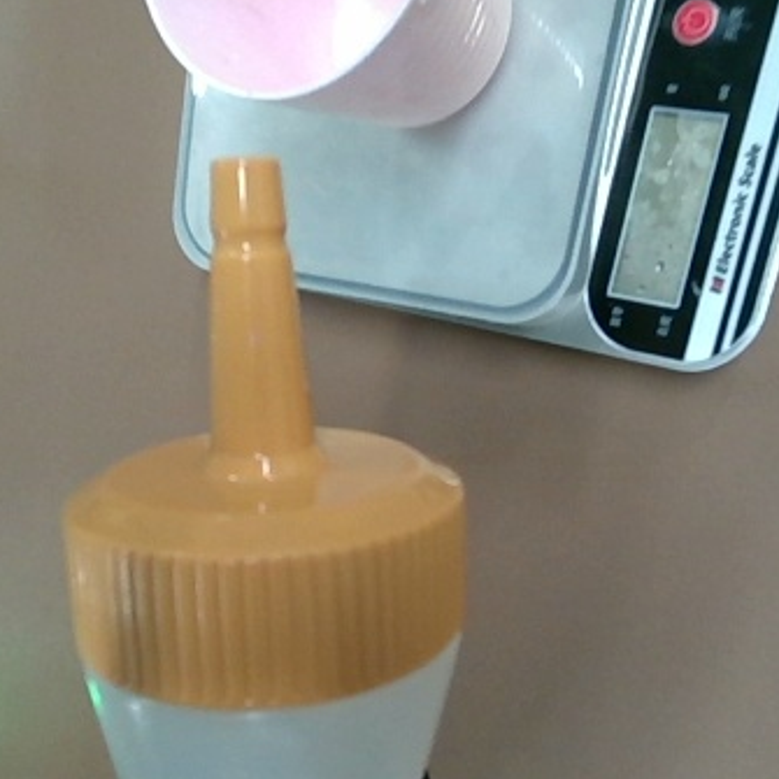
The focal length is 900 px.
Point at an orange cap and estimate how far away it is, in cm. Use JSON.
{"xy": [270, 563], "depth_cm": 9.2}
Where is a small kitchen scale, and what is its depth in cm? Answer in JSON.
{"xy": [601, 205], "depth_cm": 26.9}
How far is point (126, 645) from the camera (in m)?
0.097
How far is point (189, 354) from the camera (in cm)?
37.1
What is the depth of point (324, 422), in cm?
34.9
